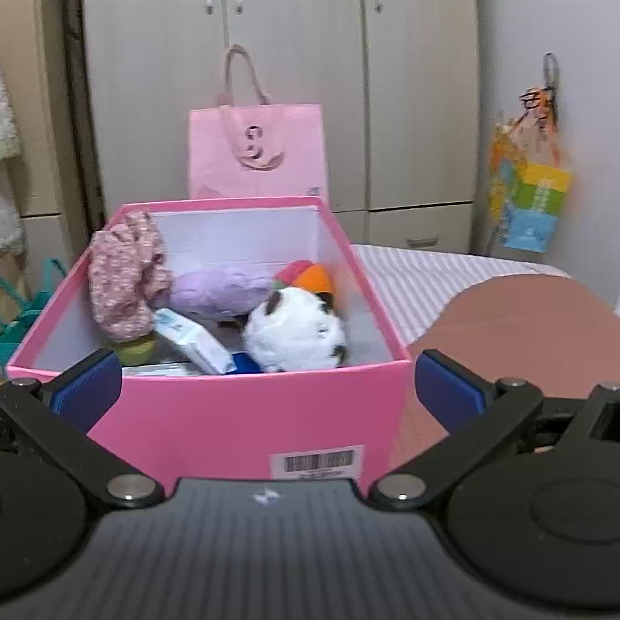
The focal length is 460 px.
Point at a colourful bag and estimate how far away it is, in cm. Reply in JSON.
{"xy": [252, 150], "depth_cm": 103.4}
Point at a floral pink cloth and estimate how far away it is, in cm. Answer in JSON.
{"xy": [126, 273], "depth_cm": 32.6}
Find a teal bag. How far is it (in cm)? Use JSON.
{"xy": [10, 334], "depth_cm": 100.2}
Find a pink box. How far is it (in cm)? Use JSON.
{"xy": [232, 426], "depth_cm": 20.9}
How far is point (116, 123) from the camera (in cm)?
107.7
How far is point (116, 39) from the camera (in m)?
1.003
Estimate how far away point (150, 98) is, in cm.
106.6
